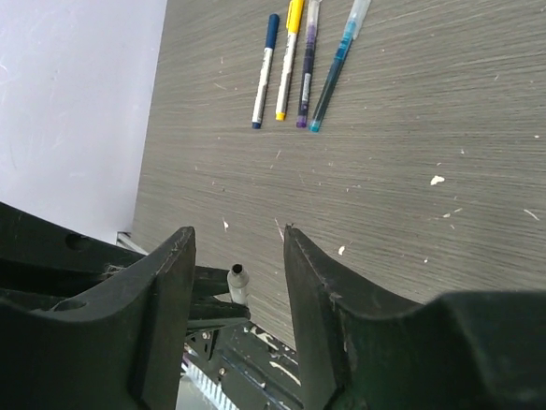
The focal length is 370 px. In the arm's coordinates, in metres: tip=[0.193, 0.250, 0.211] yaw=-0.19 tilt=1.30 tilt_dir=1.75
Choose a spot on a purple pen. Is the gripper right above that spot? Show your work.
Purple pen: at (314, 3)
Where the gripper would land: (451, 253)
Offset right in the image ≈ -0.097 m
Offset up in the image ≈ 0.274 m
Image right, in the arm's axes = (cos(yaw), sin(yaw)) = (cos(-0.19), sin(-0.19)) = (0.982, -0.189)
Image up, in the arm's axes = (-sin(yaw), cos(yaw)) = (0.189, 0.982)
Move = offset right × image right + offset up × image up = -0.097 × (0.982, -0.189) + 0.274 × (0.189, 0.982) = (-0.043, 0.287) m
Goal = tip + move = (0.193, 0.250) + (-0.043, 0.287) = (0.150, 0.537) m
Distance to move = √((-0.043)² + 0.287²) = 0.290 m
Lined up (within 0.02 m)? 0.290 ≥ 0.02, so no
